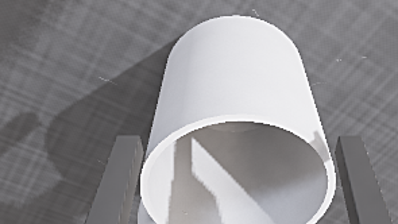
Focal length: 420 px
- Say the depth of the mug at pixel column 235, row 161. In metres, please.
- 0.232 metres
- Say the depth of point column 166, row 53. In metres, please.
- 0.226 metres
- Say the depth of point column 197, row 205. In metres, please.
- 0.203 metres
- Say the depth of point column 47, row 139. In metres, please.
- 0.267 metres
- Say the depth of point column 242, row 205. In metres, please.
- 0.207 metres
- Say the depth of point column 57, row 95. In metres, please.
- 0.246 metres
